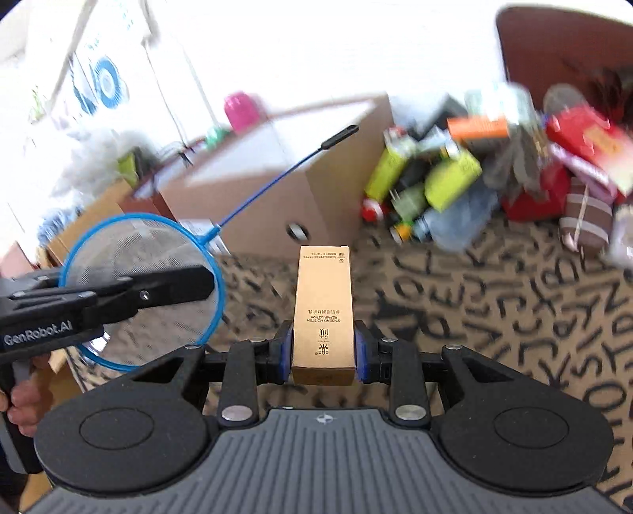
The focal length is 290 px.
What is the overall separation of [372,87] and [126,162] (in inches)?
34.32

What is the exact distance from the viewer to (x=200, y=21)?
46.7 centimetres

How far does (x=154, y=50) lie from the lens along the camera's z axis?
55.4 centimetres

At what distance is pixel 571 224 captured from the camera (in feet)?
0.699

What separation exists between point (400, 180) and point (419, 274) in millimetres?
121

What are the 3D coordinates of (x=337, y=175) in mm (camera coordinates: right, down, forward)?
(14, -85, 302)

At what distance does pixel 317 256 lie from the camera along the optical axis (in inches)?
6.52

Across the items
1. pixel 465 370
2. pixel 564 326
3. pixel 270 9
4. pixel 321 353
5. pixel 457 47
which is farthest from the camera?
pixel 270 9

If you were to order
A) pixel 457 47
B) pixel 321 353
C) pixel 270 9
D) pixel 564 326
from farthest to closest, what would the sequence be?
pixel 270 9
pixel 457 47
pixel 564 326
pixel 321 353

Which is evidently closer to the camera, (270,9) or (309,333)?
(309,333)

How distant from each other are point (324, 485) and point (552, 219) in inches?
13.78

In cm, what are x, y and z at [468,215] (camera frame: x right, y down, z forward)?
(14.8, -4.3, 27.7)

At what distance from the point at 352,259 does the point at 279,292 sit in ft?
0.288

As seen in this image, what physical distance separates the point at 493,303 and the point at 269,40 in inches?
22.91

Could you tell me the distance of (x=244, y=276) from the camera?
1.195 ft

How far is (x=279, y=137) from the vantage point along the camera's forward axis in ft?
1.932

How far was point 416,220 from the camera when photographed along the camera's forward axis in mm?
311

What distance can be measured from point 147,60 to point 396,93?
26.03 inches

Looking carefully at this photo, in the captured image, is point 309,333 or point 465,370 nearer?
point 465,370

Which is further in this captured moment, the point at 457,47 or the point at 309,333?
the point at 457,47

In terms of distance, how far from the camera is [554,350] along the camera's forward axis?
168 millimetres

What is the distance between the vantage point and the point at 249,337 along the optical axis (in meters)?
0.282

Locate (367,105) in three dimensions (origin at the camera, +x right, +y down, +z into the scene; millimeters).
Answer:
(76, -263, 463)
